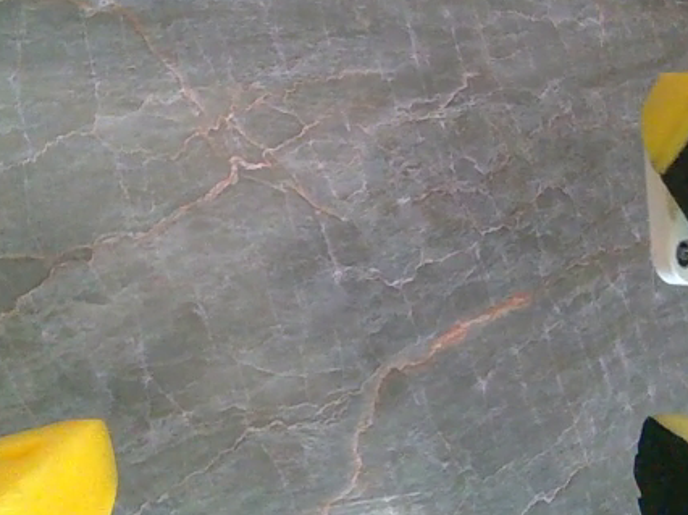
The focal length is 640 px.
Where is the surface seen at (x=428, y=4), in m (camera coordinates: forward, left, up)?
(0.252, -0.035, 0.104)

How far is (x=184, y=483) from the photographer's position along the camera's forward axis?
0.21 metres

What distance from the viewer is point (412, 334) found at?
248 mm

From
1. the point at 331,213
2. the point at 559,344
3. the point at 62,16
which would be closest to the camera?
the point at 62,16

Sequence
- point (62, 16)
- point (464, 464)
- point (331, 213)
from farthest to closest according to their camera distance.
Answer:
point (464, 464), point (331, 213), point (62, 16)

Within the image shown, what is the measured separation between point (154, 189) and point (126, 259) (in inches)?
0.94

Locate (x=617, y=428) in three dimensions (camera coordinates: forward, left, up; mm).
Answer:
(293, -126, -79)

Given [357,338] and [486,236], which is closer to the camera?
[357,338]

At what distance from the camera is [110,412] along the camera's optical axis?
0.20m

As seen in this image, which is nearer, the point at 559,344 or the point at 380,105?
the point at 380,105

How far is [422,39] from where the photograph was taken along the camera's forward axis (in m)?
0.25

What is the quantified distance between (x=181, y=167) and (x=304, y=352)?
0.08 m

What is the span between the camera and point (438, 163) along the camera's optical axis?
25.3 centimetres

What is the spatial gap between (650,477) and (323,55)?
0.18 metres

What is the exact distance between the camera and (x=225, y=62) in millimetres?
217

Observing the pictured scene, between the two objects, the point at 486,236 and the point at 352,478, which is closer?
the point at 352,478

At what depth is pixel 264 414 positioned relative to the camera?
0.731 ft

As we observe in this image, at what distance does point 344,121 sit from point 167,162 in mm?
67

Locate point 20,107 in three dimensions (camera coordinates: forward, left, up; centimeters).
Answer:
(19.1, 9.8, 4.5)

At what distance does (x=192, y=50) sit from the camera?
0.697 feet

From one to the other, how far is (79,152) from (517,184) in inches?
6.80

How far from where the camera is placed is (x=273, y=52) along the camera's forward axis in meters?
0.22

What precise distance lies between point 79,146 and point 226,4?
7.0 cm
